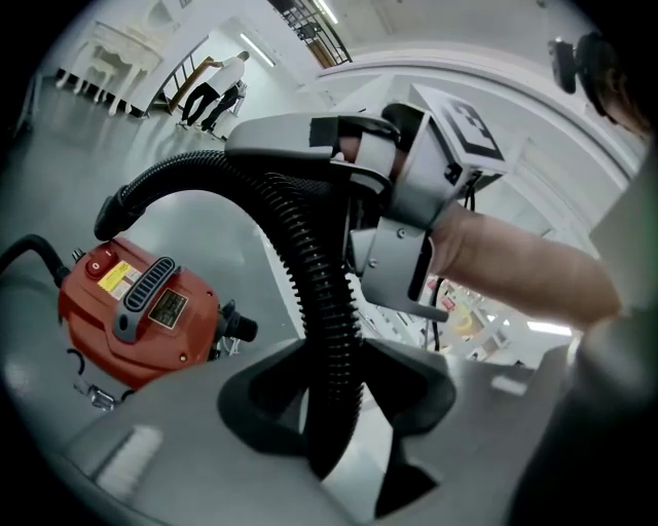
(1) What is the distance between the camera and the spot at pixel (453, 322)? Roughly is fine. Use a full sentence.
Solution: The distance between the lens and the spot at pixel (453, 322) is 64 cm.
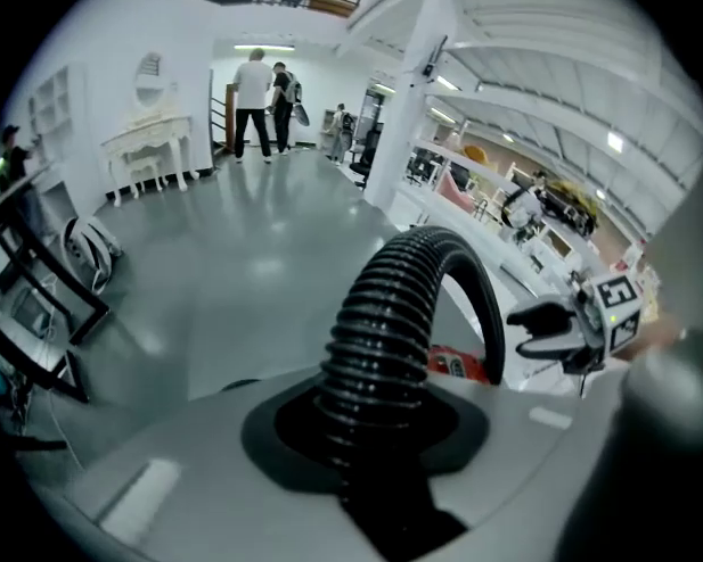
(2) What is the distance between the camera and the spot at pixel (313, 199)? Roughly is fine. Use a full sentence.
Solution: The distance between the lens and the spot at pixel (313, 199) is 156 cm.
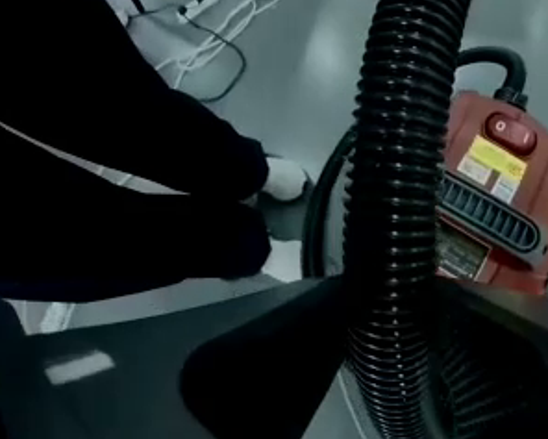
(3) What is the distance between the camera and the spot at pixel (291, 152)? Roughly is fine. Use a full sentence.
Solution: The distance between the lens and the spot at pixel (291, 152) is 78 cm.
